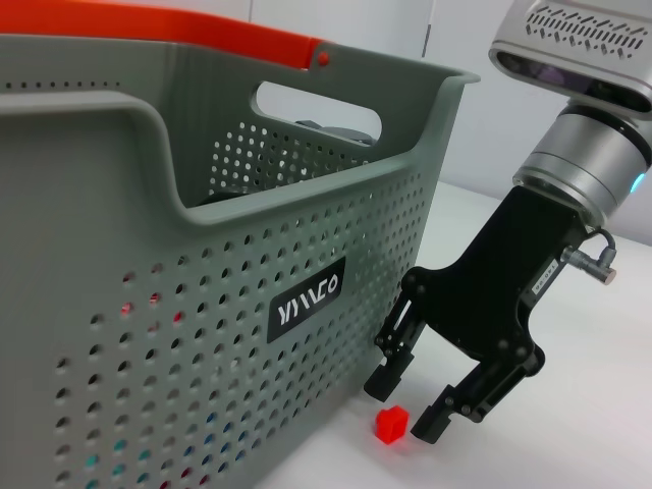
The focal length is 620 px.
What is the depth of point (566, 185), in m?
0.29
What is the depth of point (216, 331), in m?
0.22
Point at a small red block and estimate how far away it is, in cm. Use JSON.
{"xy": [389, 424], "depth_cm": 34.7}
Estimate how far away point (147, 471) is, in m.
0.22
